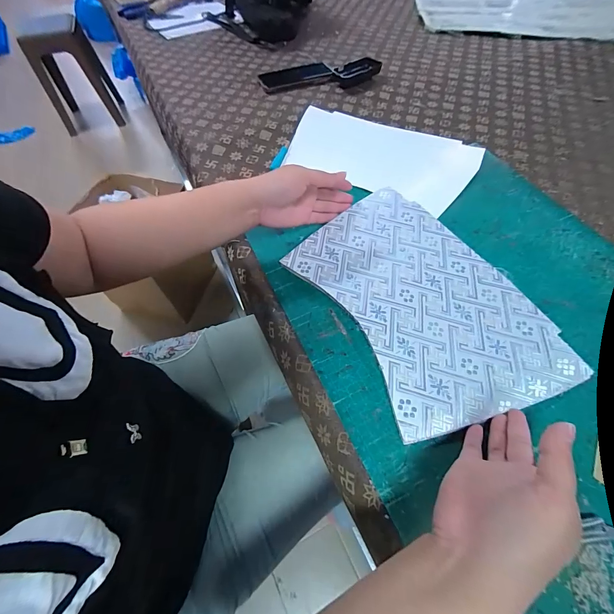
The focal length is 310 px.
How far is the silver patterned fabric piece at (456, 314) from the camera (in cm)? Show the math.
Edges: (361, 199), (505, 412)
Actual size ≈ 31.0 cm
Apparent size = √((505 - 361)² + (412 - 199)²) = 257 px
Distance = focal length × actual size / apparent size = 310 × 31.0 / 257 = 37.4 cm
